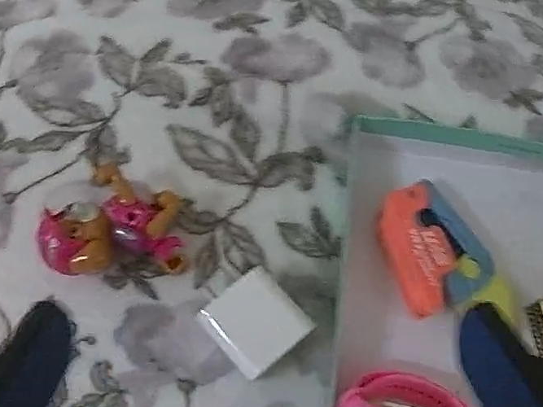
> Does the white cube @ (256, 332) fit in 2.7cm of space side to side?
no
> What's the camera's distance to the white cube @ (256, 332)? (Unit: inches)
9.1in or so.
